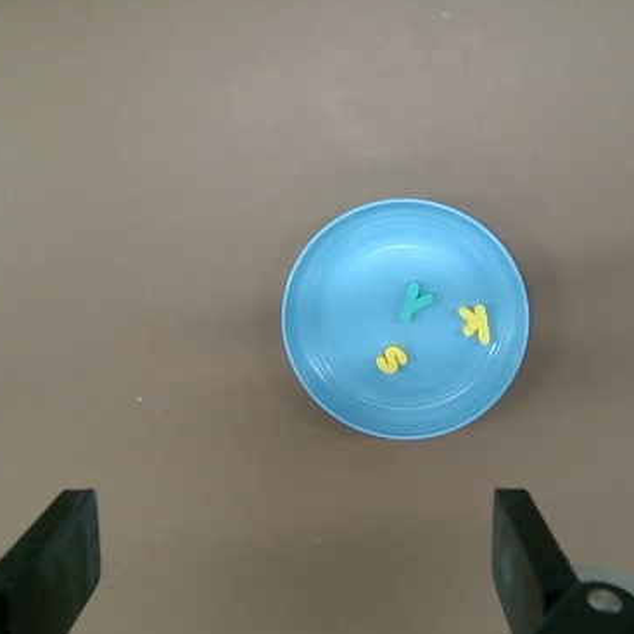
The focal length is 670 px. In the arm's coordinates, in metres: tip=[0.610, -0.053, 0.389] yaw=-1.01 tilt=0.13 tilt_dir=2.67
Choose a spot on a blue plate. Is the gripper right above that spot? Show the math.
Blue plate: pixel (406, 317)
Spot straight below the gripper: (379, 253)
Gap right in the picture ≈ 0.021 m
Gap up in the picture ≈ -0.052 m
Picture right, in the arm's axes = (cos(yaw), sin(yaw)) = (cos(-1.01), sin(-1.01)) = (0.532, -0.847)
Picture up, in the arm's axes = (-sin(yaw), cos(yaw)) = (0.847, 0.532)
Move = gap right · picture right + gap up · picture up = 0.021 · (0.532, -0.847) + (-0.052) · (0.847, 0.532) = (-0.033, -0.045) m
Goal = tip + move = (0.610, -0.053) + (-0.033, -0.045) = (0.577, -0.098) m
Distance to move = √((-0.033)² + (-0.045)²) = 0.056 m
Lined up (within 0.02 m)? 0.056 ≥ 0.02, so no
